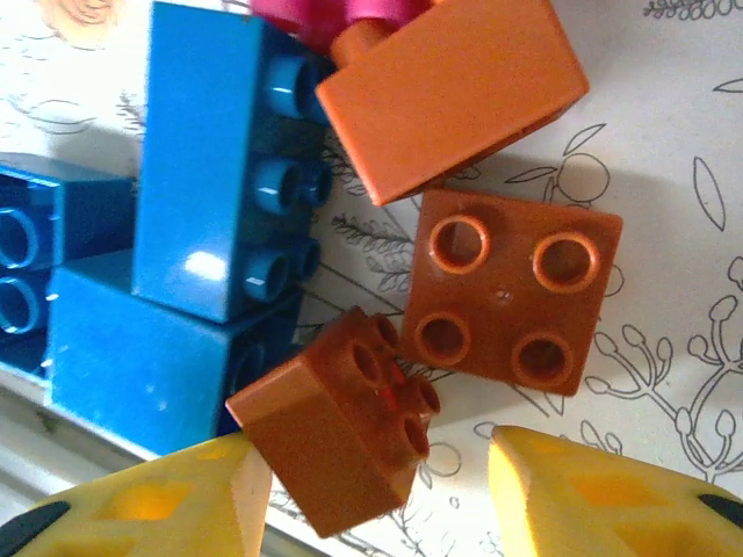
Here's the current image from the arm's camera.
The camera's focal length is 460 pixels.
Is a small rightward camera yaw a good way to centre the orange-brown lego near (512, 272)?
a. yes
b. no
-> a. yes
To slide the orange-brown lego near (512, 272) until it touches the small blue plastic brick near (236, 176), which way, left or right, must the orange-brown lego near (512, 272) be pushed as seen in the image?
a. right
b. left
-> b. left
